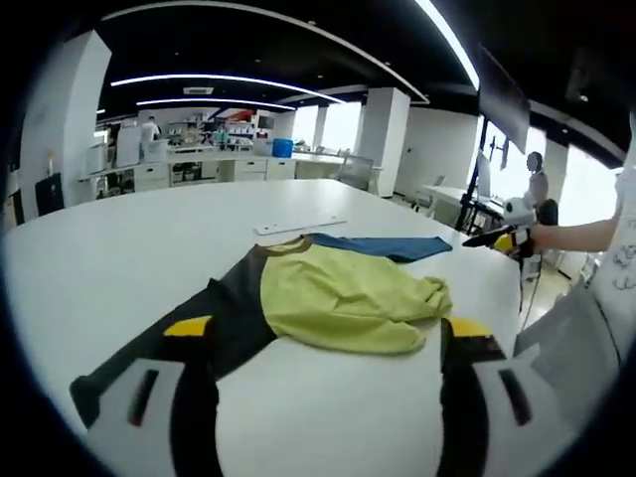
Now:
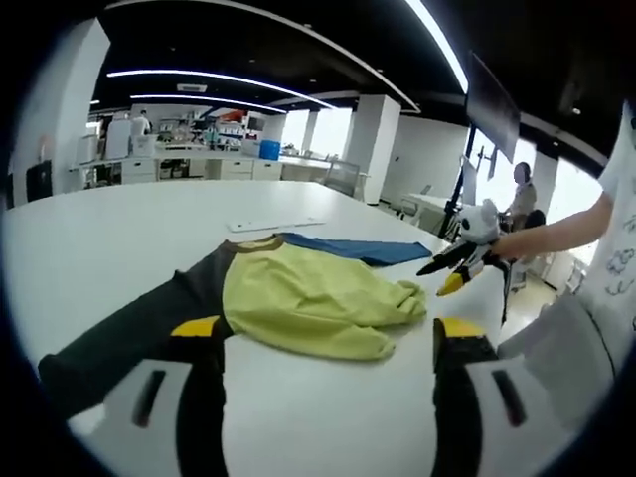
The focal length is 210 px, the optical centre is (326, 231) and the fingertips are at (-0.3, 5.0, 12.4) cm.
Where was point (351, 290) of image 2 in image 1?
[382, 288]
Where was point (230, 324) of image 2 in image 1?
[272, 329]
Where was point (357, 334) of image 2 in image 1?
[392, 329]
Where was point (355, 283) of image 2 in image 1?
[385, 281]
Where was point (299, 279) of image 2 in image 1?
[332, 280]
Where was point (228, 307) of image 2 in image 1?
[268, 312]
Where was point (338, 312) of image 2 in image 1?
[372, 310]
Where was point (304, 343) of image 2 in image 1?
[343, 341]
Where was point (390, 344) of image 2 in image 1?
[421, 337]
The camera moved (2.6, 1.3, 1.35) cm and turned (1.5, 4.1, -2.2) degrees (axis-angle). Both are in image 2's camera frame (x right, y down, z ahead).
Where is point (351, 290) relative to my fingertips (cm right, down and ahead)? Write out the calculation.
Match in image 1: (382, 288)
Lens distortion: too large to triangulate
Estimated depth: about 31.1 cm
Right of the camera: about 3.8 cm
Down from the camera: about 9.0 cm
Offset = (right, down, depth) - fingertips = (3.8, 9.0, 31.1) - (-0.3, 5.0, 12.4) = (4.1, 4.0, 18.7) cm
Would the fingertips close on that exact spot? no
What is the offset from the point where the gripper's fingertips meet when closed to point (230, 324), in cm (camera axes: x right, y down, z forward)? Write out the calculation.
Match in image 1: (272, 329)
Lens distortion: too large to triangulate
Estimated depth: about 21.9 cm
Right of the camera: about -11.8 cm
Down from the camera: about 11.4 cm
Offset = (right, down, depth) - fingertips = (-11.8, 11.4, 21.9) - (-0.3, 5.0, 12.4) = (-11.5, 6.4, 9.5) cm
Would the fingertips close on that exact spot? no
